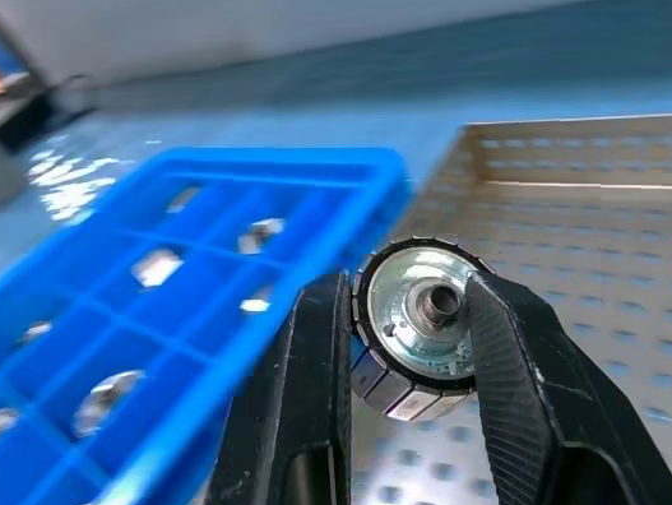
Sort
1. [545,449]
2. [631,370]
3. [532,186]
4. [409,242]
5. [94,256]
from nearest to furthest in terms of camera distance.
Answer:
[545,449] → [409,242] → [631,370] → [532,186] → [94,256]

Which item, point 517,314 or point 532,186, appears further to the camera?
point 532,186

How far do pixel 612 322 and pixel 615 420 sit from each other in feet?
0.506

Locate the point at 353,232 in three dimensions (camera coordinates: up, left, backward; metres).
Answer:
(0.008, -0.007, -0.218)

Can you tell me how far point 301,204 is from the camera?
0.928 feet

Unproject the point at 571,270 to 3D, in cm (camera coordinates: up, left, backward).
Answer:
(-0.8, -10.5, -22.3)

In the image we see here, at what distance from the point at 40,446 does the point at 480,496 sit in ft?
0.640

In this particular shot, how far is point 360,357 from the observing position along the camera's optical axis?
9.8cm

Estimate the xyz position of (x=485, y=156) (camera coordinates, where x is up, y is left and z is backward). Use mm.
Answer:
(56, -86, -289)

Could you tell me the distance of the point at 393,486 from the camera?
0.183m

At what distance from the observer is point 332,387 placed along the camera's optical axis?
0.218ft

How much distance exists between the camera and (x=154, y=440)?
0.544 feet

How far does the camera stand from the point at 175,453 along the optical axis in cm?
16.1

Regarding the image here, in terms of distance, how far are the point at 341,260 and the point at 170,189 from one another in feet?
0.719

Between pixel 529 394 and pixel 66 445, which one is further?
pixel 66 445

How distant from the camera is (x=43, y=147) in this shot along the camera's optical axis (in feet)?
2.634

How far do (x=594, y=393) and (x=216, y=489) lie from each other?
4.9 cm

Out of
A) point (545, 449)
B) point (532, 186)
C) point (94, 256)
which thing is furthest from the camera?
point (94, 256)

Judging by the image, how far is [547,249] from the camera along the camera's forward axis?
23.8 centimetres

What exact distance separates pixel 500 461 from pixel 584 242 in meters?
0.183

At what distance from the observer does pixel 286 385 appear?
0.067m

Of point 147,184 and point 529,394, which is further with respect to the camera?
point 147,184
